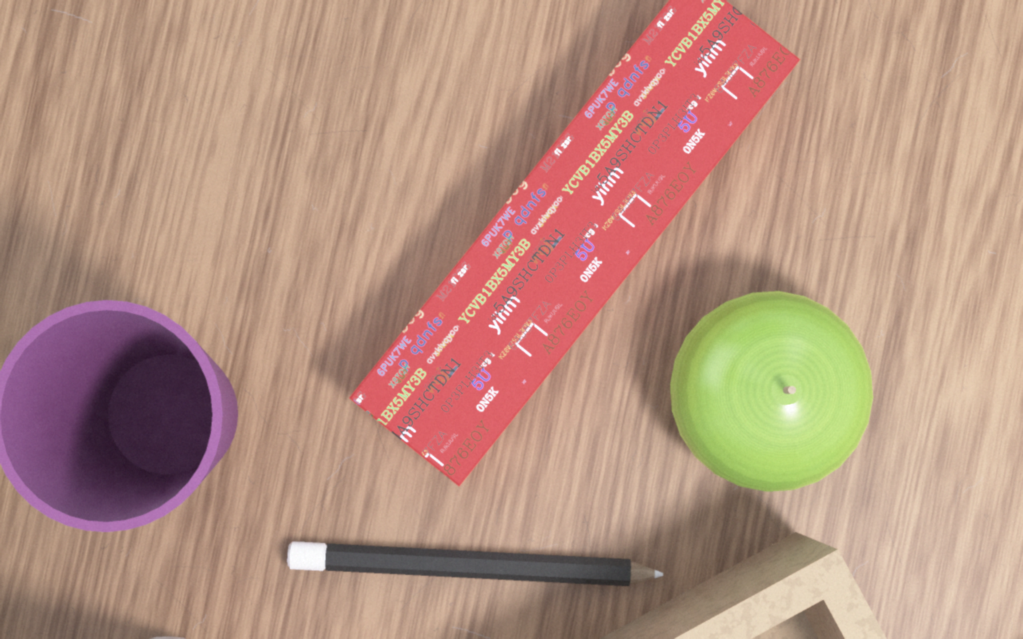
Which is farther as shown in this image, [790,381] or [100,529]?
[790,381]

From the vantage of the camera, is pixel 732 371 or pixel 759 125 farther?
pixel 759 125

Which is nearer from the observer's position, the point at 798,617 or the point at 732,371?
the point at 732,371

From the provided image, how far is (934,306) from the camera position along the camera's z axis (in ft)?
2.010

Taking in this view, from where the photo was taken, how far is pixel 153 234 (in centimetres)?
61.1

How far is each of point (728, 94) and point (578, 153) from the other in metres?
0.055

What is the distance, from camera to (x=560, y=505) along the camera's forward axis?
60.8cm

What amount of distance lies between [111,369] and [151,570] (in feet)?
0.245

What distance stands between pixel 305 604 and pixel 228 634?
0.029 meters

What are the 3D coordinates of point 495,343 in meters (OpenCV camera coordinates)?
(-0.006, 0.008, 0.576)

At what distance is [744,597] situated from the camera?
0.537 m

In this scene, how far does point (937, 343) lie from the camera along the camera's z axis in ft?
2.007

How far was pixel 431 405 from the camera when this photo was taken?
574mm

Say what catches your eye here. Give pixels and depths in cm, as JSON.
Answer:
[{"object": "box", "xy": [573, 232], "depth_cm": 57.8}, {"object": "cup", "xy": [111, 415], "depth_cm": 60.4}]

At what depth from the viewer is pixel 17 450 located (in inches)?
20.34

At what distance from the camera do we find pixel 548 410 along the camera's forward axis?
23.99 inches

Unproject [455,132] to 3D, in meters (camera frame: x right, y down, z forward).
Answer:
(-0.020, -0.068, 0.614)

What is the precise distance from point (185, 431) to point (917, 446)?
26.2cm
